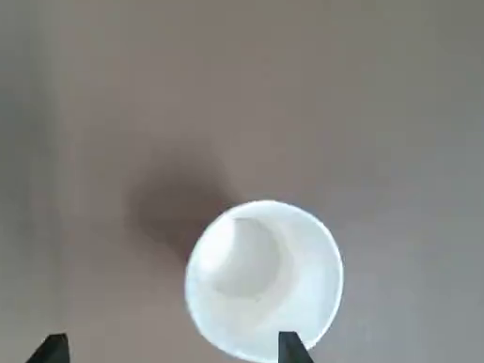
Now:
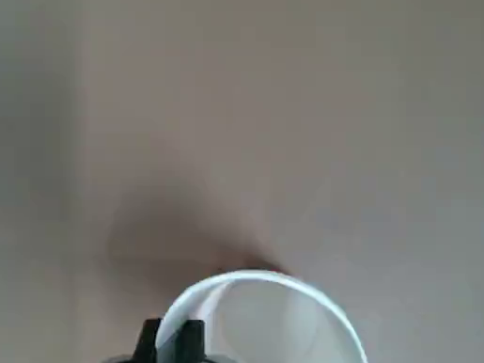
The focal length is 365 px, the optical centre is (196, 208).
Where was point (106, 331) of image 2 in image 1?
[115, 314]
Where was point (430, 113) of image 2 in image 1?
[375, 103]
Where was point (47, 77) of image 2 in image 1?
[45, 104]
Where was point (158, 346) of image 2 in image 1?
on the gripper
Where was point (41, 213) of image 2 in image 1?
[51, 219]
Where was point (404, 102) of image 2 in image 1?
[351, 97]
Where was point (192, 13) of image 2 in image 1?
[162, 38]
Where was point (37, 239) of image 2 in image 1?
[49, 241]
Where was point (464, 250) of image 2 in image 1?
[415, 218]
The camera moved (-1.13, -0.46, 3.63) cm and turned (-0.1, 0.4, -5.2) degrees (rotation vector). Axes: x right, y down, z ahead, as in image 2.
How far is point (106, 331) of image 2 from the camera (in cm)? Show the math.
In image 1: (115, 314)
Lens distortion: small
Corrected for the turn = (115, 314) rotated by (0.1, -0.4, 5.2) degrees = (103, 306)
Shift in y = 306 - 331 = -25 px
Pixels from centre = 306 - 208 = 98 px
Depth = (focal length * move down - pixels from centre * move ahead) / shift = (365 * (-0.46) - 98 * 3.63) / (-25) = (-167.9 - 355.74) / (-25) = -523.64 / (-25) = 20.9 cm
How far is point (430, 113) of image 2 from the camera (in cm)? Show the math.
In image 1: (375, 103)
Lens distortion: small
Corrected for the turn = (375, 103) rotated by (0.1, -0.4, 5.2) degrees = (381, 119)
Shift in x = 381 - 430 = -49 px
Pixels from centre = 381 - 196 = 185 px
Depth = (focal length * move right - pixels from centre * move ahead) / shift = (365 * (-1.13) - 185 * 3.63) / (-49) = (-412.45 - 671.55) / (-49) = -1084 / (-49) = 22.1 cm
